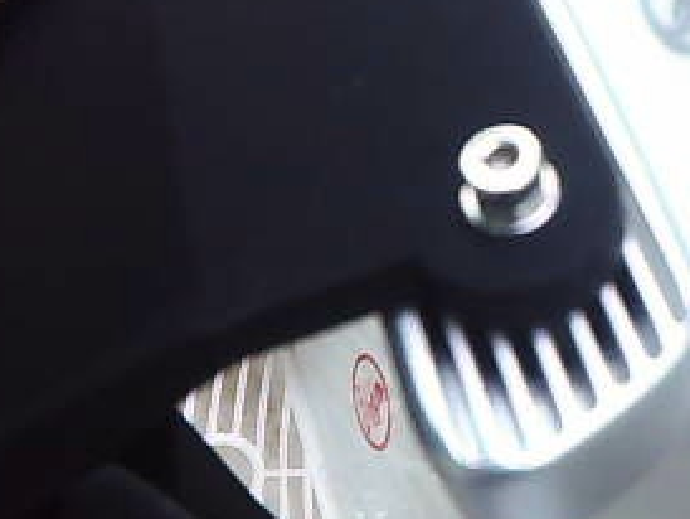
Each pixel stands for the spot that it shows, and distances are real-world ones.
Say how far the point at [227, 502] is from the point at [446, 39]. About 9.5 centimeters apart.
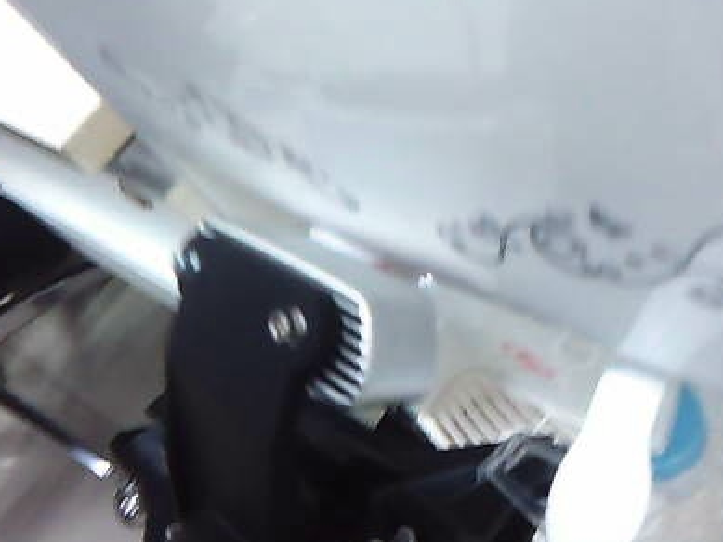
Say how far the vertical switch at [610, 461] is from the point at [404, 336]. About 5.1 centimeters apart.
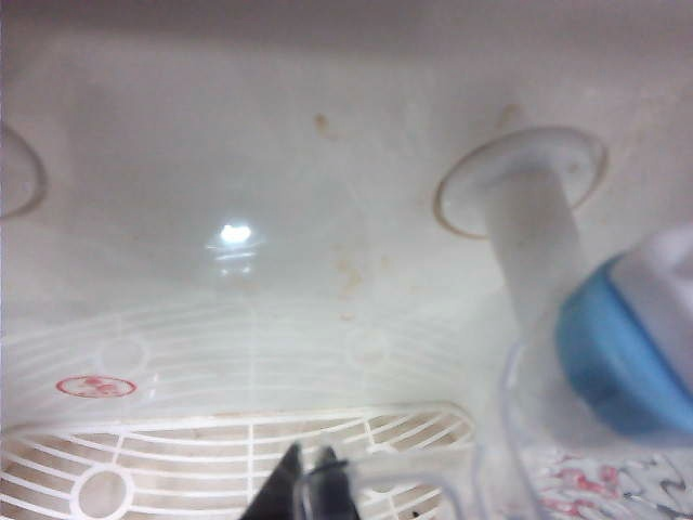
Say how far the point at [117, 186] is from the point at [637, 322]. About 8.5 centimeters apart.
